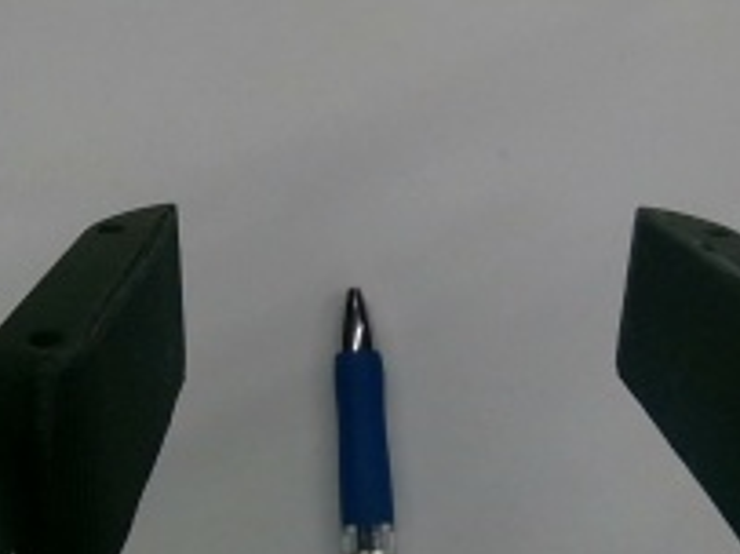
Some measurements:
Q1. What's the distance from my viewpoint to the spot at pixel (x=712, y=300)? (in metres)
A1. ~0.088 metres

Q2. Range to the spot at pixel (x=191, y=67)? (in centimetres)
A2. ~21.8 centimetres

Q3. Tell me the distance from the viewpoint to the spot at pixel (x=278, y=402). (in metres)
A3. ~0.188 metres

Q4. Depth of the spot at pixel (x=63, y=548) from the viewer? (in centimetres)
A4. ~7.3 centimetres

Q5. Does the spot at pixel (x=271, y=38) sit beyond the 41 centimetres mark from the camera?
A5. nope

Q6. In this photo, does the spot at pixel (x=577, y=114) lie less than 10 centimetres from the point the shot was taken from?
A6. nope

